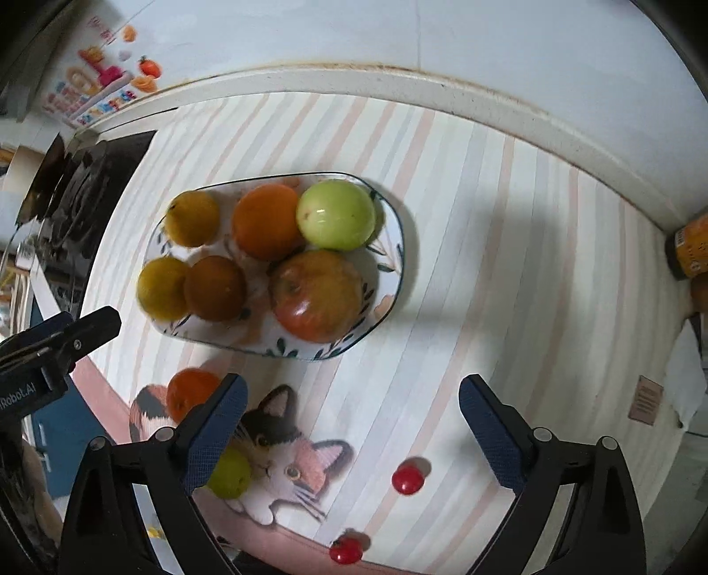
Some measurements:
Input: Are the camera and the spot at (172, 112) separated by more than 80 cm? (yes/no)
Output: no
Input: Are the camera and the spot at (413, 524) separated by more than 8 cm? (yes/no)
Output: yes
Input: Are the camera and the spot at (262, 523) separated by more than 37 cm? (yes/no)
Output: no
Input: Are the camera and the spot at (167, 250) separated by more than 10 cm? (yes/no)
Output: yes
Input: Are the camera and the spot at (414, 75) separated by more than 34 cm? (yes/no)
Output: no
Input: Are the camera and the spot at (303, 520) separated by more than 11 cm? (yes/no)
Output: yes
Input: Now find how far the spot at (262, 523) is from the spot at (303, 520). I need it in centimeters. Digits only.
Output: 5.1
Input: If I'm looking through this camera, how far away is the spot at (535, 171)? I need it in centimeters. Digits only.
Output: 21.9
